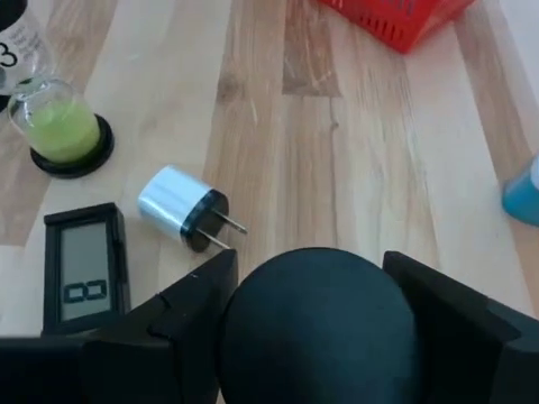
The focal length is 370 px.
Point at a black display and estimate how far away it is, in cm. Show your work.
Location: (85, 279)
Endpoints: (45, 271), (124, 265)
Apparent size = √((124 − 45)² + (271 − 265)²) = 79 px
Actual size ≈ 3.6 cm
Depth = focal length × actual size / apparent size = 370 × 3.6 / 79 = 16.9 cm
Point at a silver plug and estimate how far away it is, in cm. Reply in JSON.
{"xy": [181, 208], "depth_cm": 17.1}
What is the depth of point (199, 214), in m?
0.17
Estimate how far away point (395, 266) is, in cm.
9.7
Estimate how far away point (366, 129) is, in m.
0.23
